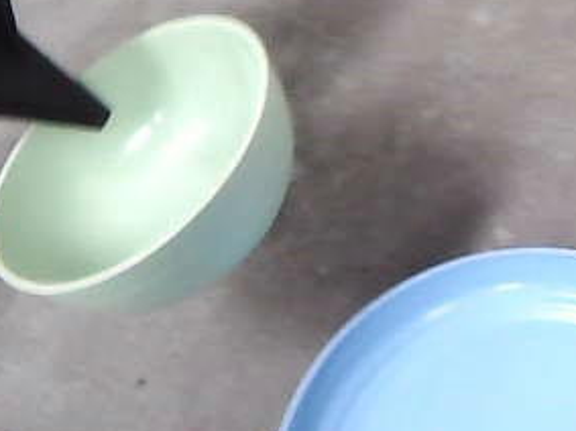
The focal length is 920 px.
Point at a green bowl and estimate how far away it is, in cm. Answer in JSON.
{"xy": [127, 216], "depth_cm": 41.1}
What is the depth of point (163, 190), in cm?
41.4
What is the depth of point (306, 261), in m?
0.458
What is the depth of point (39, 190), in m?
0.397
